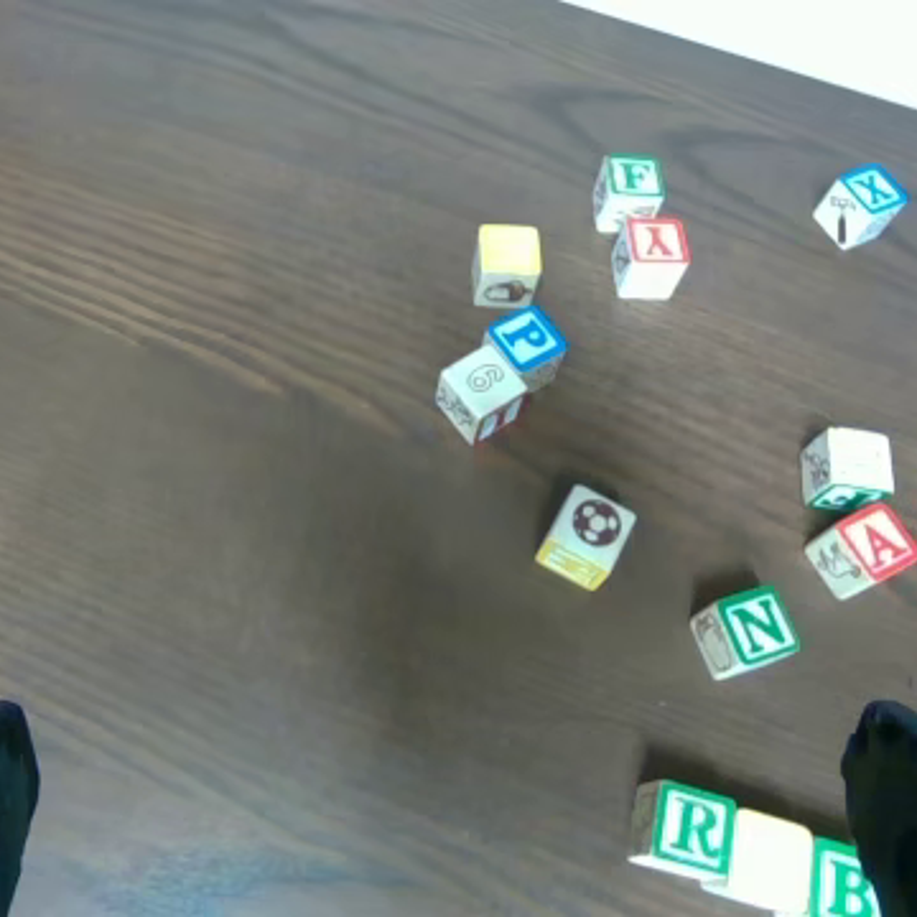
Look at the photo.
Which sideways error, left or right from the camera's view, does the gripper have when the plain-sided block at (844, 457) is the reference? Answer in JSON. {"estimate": "left"}
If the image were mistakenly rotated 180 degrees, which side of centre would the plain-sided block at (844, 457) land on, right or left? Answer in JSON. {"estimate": "left"}
